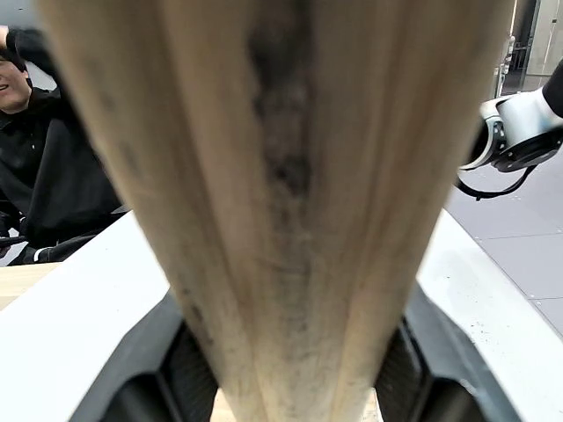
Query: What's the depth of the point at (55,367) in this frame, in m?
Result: 0.261 m.
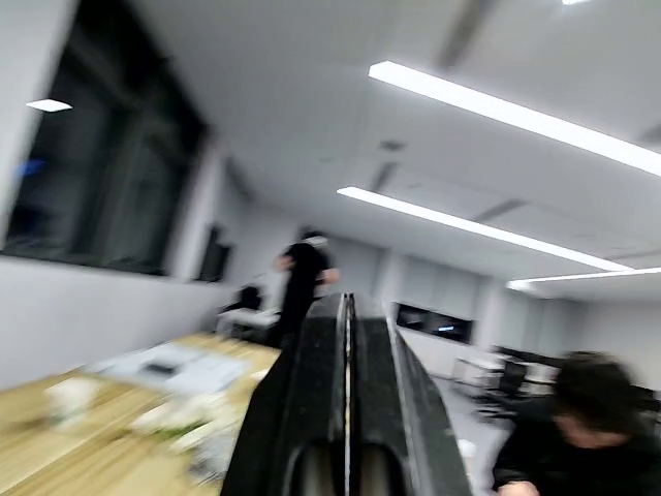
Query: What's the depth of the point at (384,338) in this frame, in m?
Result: 0.067 m.
